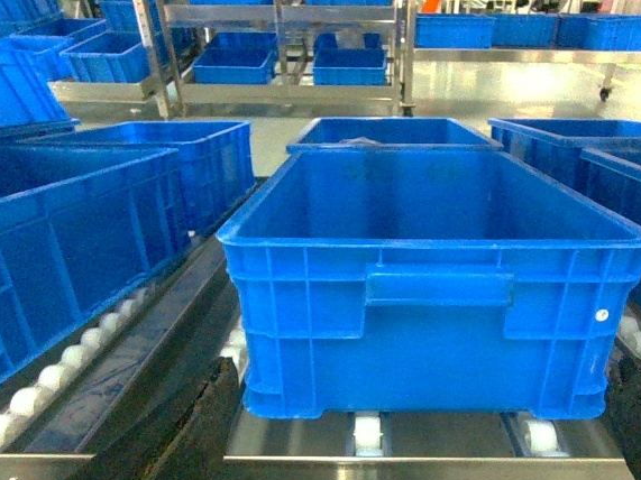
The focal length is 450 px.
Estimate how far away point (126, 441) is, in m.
0.073
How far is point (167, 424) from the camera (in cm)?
7.7
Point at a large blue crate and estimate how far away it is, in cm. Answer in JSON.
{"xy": [408, 279], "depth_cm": 30.8}
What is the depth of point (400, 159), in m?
0.710
